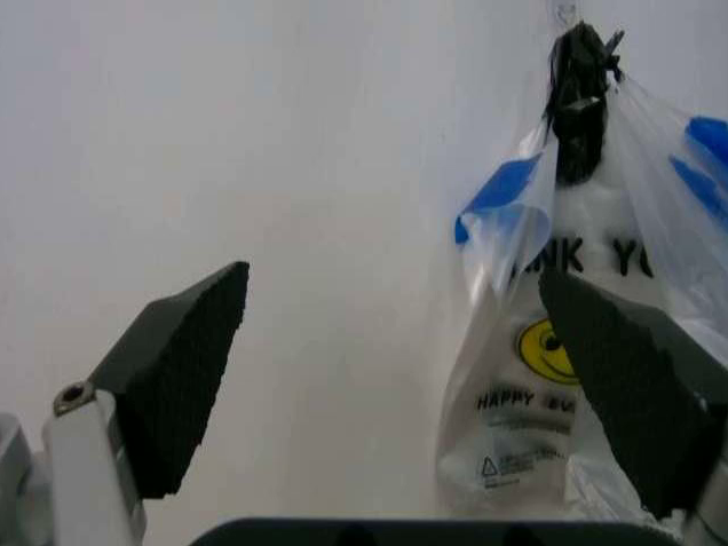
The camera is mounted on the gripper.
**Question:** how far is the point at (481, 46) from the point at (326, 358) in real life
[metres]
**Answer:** approx 0.324 metres

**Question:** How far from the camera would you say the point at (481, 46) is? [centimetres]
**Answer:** 41.3 centimetres.

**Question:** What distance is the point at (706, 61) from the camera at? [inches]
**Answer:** Somewhere near 17.4 inches.

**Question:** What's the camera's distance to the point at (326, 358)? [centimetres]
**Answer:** Somewhere near 45.1 centimetres.

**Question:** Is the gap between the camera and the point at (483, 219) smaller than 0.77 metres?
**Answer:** yes

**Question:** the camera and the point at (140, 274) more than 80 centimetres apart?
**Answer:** no

